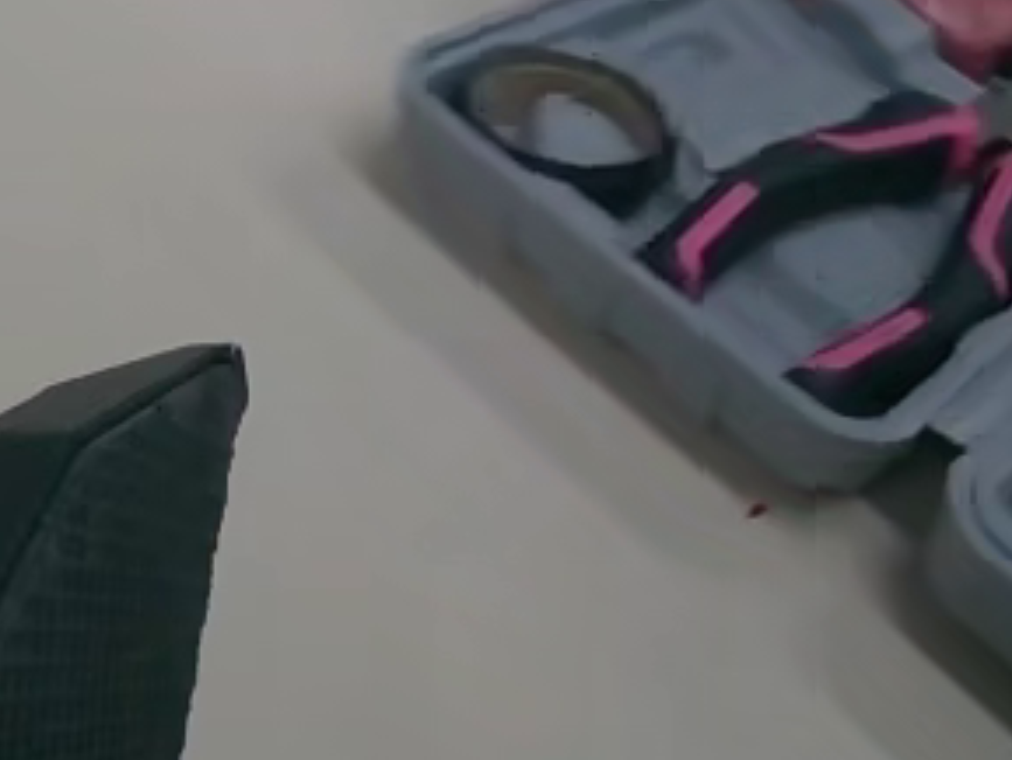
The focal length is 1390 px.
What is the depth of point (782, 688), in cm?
20.0
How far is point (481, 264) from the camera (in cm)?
25.2
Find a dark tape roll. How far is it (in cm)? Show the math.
Position in the image: (509, 78)
Edges: (467, 68), (671, 170)
Span in pixels = sqrt((671 - 467)^2 + (170 - 68)^2) = 228 px
Physical span: about 4.5 cm
Distance from the camera = focal length * physical span / span in pixels = 1390 * 4.5 / 228 = 27.4 cm
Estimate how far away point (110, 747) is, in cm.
7.5
